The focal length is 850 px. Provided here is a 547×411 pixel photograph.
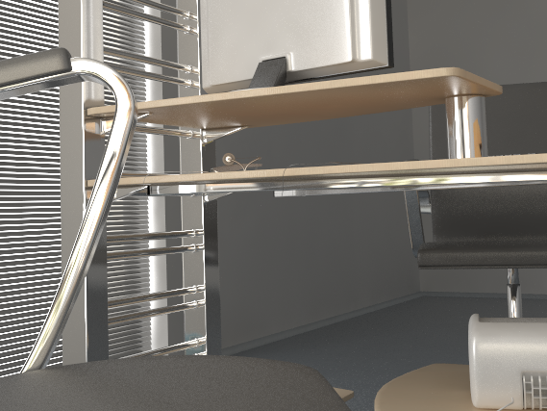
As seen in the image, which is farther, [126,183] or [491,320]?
[126,183]

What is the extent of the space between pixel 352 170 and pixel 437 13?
4.93 m

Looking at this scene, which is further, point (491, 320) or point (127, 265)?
point (127, 265)

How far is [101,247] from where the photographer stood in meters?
1.91

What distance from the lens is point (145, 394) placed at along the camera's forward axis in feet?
1.68

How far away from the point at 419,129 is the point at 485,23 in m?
0.89

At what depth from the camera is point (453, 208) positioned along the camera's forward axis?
278 cm

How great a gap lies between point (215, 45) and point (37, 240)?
1356 millimetres

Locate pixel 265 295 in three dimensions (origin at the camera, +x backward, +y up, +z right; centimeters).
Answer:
(-430, -44, -4)

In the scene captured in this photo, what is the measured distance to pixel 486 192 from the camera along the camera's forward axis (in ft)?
9.02

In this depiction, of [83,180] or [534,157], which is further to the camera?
[83,180]

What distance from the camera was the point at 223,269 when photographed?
156 inches

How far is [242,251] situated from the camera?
411 centimetres

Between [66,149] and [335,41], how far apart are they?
65 centimetres

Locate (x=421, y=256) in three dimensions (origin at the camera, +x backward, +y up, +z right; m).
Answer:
(-2.33, -0.14, 0.40)

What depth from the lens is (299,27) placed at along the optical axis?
70.7 inches

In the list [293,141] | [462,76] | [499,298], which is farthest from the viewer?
[499,298]

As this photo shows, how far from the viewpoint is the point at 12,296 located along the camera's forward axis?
9.56 feet

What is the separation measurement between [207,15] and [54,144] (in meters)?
1.31

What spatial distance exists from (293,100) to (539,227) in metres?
1.31

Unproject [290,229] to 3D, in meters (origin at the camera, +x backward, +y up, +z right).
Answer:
(-4.55, -0.13, 0.09)

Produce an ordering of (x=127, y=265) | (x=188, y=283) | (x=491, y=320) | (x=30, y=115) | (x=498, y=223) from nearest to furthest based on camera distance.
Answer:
(x=491, y=320)
(x=188, y=283)
(x=498, y=223)
(x=30, y=115)
(x=127, y=265)

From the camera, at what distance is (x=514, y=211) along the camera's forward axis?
2734 millimetres
